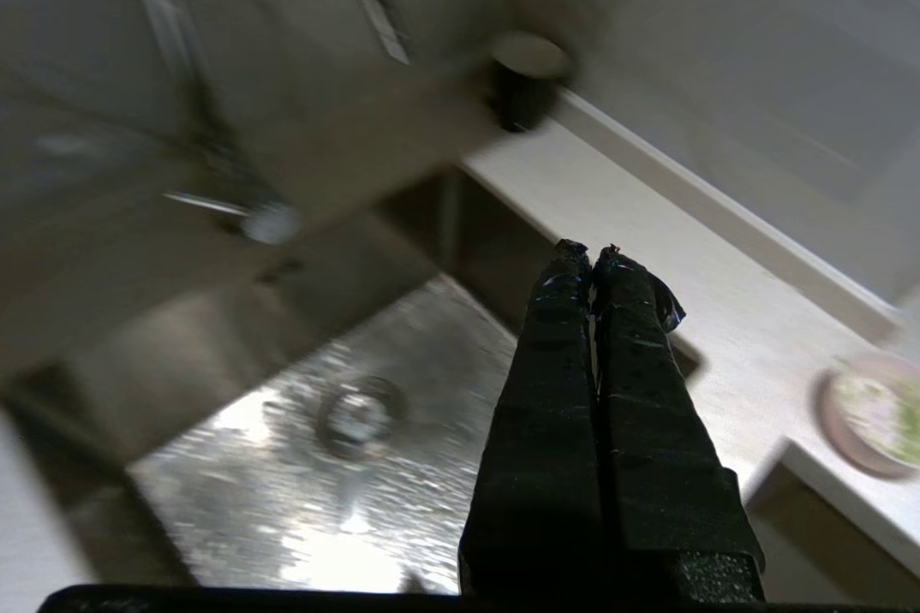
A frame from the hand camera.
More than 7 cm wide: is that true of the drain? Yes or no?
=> Yes
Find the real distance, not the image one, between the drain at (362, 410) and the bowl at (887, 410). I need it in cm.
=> Around 59.1 cm.
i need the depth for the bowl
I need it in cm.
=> I'd estimate 54.9 cm.
